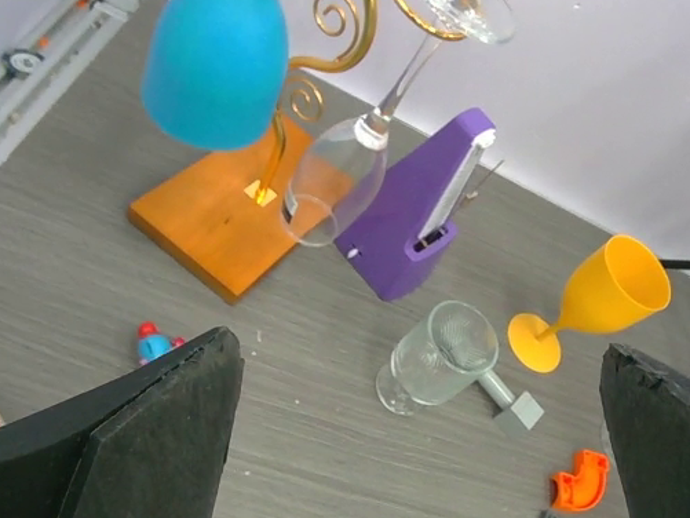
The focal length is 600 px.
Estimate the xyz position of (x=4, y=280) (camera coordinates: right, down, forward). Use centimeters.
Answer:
(-25.1, 1.7, 48.7)

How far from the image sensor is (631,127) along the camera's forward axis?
0.736 meters

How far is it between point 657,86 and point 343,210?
1.623 ft

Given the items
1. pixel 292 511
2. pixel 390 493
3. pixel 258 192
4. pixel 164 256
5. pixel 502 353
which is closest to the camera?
pixel 292 511

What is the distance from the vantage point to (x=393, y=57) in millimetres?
741

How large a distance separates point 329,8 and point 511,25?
425mm

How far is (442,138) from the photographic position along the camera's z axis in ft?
1.657

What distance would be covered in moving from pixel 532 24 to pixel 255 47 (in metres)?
0.440

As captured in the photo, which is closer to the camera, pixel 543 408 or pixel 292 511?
pixel 292 511

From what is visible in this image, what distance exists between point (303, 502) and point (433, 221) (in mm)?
273

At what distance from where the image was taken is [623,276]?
0.572m

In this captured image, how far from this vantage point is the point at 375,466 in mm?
512

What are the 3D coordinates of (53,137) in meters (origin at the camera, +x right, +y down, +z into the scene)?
(-0.254, -0.107, 0.572)

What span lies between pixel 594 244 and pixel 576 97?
0.218 meters

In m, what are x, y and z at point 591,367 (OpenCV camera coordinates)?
(0.297, 0.130, 0.676)

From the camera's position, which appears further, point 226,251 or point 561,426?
point 561,426

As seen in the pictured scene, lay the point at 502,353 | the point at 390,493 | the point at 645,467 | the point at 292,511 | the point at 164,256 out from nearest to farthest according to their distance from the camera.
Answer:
1. the point at 645,467
2. the point at 292,511
3. the point at 390,493
4. the point at 164,256
5. the point at 502,353

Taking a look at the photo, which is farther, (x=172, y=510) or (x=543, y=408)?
(x=543, y=408)

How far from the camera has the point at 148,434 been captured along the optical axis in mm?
103

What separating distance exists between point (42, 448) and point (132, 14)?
711mm

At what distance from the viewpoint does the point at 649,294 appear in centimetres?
55.1

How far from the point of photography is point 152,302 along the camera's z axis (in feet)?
1.708

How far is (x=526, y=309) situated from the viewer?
0.689 meters
